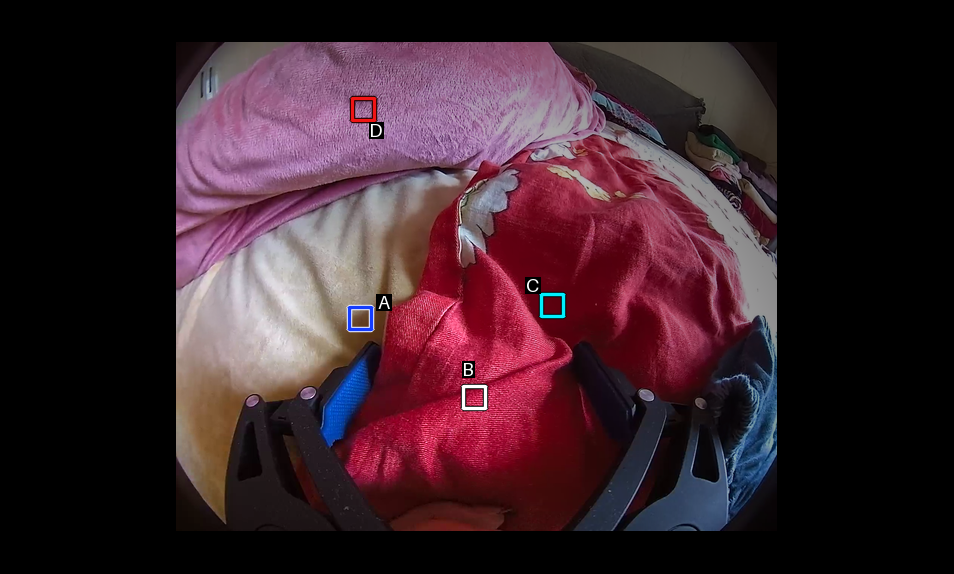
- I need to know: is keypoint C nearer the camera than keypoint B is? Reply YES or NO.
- NO
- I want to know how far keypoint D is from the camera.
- 9.7 centimeters
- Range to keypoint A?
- 11.2 centimeters
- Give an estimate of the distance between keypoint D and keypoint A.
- 12.3 centimeters
